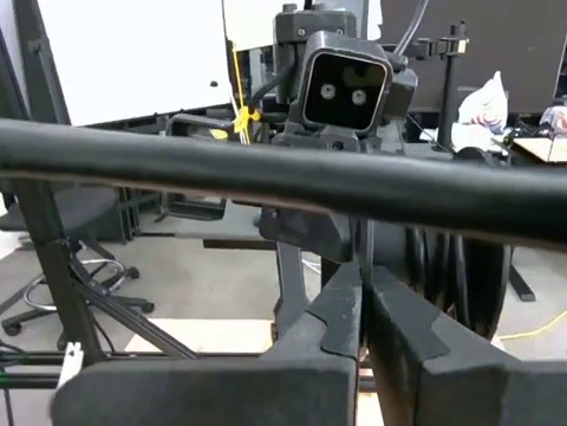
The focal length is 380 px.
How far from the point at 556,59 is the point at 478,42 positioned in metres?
0.658

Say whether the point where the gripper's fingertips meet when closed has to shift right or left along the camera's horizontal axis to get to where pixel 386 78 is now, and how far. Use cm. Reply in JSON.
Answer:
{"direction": "right", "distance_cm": 3.4}

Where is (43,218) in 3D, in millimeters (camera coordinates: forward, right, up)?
(591, -345, -8)

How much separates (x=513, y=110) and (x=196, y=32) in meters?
2.550

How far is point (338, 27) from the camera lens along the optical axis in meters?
0.251

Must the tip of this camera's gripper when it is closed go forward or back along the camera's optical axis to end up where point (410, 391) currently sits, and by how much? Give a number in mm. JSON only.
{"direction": "back", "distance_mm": 45}

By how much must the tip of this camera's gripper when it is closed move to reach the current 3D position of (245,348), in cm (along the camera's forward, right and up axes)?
(66.2, -9.7, -25.0)

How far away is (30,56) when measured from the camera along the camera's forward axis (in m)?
2.226

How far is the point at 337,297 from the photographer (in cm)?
8.1

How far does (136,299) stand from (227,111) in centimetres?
163.3

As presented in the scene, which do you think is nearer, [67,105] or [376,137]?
[376,137]

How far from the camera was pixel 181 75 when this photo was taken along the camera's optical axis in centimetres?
281.4

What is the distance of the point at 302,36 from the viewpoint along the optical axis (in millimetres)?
250

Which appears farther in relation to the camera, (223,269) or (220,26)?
(220,26)

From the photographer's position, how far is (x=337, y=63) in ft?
0.659

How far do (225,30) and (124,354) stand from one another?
2728 millimetres

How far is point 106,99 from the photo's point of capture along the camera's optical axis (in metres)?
2.532

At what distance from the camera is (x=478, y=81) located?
2.891 meters

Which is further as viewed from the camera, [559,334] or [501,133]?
[501,133]

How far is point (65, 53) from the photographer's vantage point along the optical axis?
2.305m

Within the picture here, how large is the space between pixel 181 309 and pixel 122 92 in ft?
4.784

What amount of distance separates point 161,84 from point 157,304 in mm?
1507

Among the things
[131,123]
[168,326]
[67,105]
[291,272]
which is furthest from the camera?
[131,123]

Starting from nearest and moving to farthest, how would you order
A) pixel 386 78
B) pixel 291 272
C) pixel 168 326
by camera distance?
pixel 386 78 → pixel 291 272 → pixel 168 326

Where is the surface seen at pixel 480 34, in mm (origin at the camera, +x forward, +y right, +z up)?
(2761, 1513, 1371)

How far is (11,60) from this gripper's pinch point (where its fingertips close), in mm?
586

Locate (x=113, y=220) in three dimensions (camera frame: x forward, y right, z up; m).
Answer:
(2.823, -1.178, -0.055)
